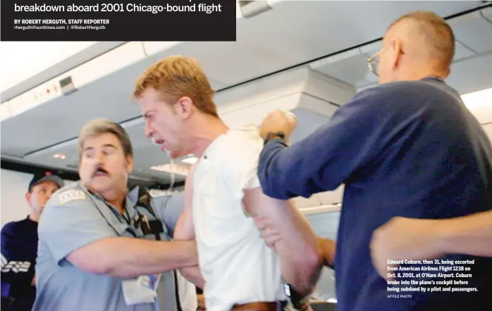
How far back from the lens is the eyeglasses at column 376, row 61?
Along the camera's viewing axis, the eyeglasses at column 376, row 61 is 197 cm out.

